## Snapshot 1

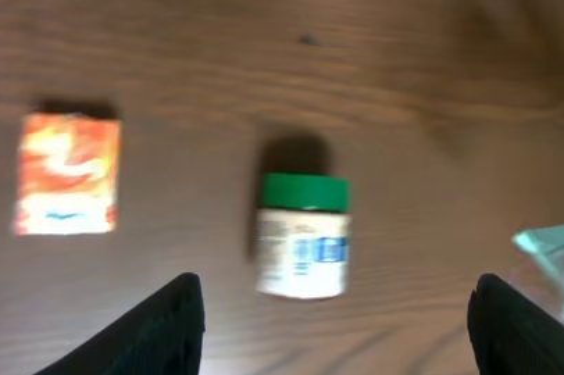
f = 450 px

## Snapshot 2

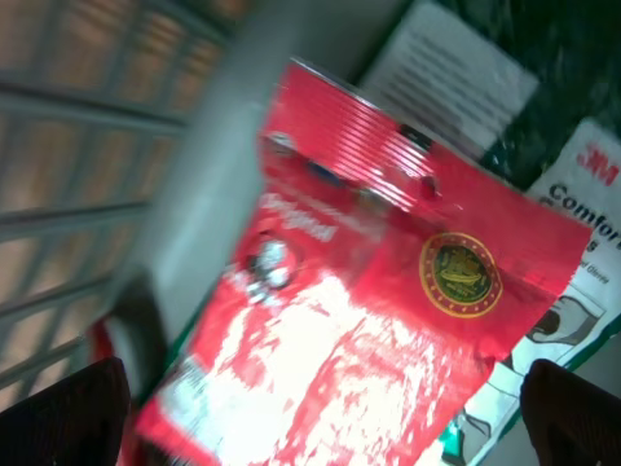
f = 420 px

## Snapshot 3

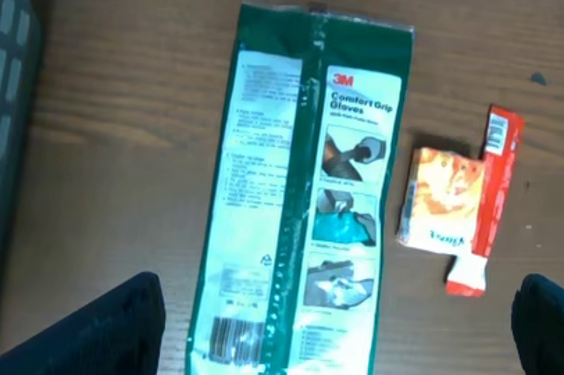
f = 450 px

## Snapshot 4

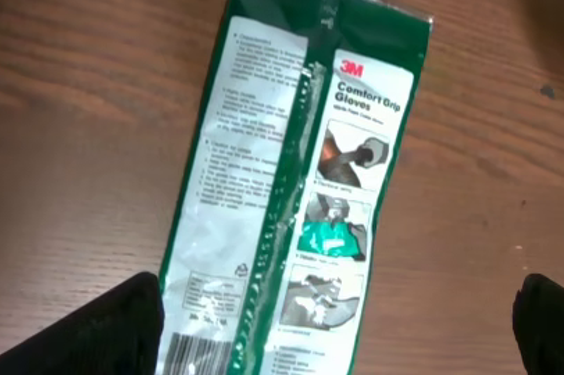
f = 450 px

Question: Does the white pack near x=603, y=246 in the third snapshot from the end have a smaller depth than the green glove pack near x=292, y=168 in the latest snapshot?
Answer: Yes

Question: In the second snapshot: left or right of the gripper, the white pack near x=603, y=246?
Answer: Right

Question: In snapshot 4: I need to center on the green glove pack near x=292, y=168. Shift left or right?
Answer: Left

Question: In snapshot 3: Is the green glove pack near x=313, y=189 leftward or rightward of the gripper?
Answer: Left

